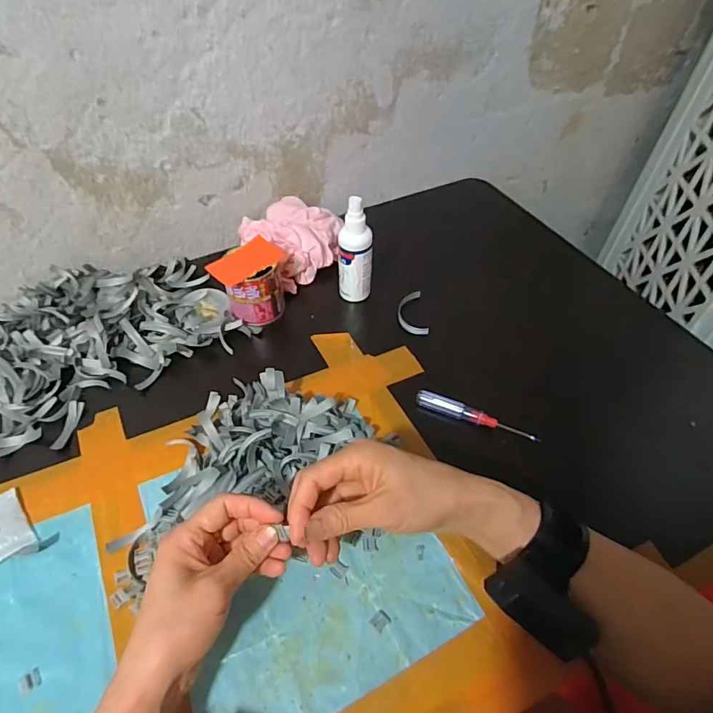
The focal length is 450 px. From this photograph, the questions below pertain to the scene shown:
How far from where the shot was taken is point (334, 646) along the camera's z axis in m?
0.328

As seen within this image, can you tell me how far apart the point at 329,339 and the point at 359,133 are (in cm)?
30.3

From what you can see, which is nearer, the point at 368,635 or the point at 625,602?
the point at 625,602

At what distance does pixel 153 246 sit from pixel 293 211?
0.631ft

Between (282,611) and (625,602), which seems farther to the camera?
(282,611)

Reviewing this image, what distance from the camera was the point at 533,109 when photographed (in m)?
0.736

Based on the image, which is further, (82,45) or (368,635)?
(82,45)

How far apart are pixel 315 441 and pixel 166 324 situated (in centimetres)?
24.4

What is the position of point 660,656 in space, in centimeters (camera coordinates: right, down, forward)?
(19.1, 19.0, 28.3)

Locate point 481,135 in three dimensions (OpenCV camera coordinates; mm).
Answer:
(191, -339, 725)

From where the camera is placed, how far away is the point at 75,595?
344 mm

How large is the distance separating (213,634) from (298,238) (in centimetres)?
44.1

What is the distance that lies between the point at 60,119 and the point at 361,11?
1.135 feet

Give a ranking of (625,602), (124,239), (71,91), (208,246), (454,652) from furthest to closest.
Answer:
(208,246), (124,239), (71,91), (454,652), (625,602)

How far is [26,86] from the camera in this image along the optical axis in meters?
0.430

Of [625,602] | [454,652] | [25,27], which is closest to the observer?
[625,602]

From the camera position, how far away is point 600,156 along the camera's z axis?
923 mm

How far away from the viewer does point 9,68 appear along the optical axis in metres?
0.417

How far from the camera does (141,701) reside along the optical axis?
241 mm

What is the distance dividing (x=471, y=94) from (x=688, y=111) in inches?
14.22

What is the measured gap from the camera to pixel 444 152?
71.8 cm

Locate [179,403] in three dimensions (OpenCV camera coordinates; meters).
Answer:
(-0.194, 0.052, 0.480)

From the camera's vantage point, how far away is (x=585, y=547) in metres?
0.310
